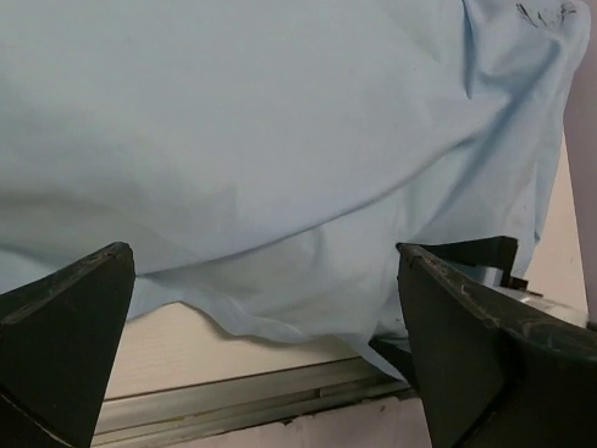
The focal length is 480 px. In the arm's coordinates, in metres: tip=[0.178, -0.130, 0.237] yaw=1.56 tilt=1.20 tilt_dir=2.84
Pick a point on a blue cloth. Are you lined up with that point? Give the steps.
Blue cloth: at (215, 18)
Where the gripper would land, going straight down: (121, 276)
Gap right in the image ≈ 0.051 m
Gap up in the image ≈ 0.177 m
Image right, in the arm's axes = (cos(yaw), sin(yaw)) = (cos(1.56), sin(1.56)) = (0.011, 1.000)
Image up, in the arm's axes = (-sin(yaw), cos(yaw)) = (-1.000, 0.011)
Move = gap right × image right + gap up × image up = 0.051 × (0.011, 1.000) + 0.177 × (-1.000, 0.011) = (-0.176, 0.053) m
New position = tip + move = (0.178, -0.130) + (-0.176, 0.053) = (0.002, -0.077) m
Distance to move = √((-0.176)² + 0.053²) = 0.184 m
Lined up (within 0.02 m)? 0.184 ≥ 0.02, so no
